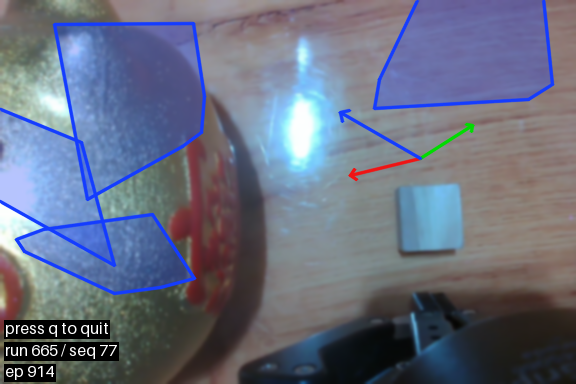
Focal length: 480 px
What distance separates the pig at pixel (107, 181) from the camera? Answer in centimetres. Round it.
14cm.
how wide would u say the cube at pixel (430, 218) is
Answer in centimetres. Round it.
3cm.
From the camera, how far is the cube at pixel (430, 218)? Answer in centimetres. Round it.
22cm.
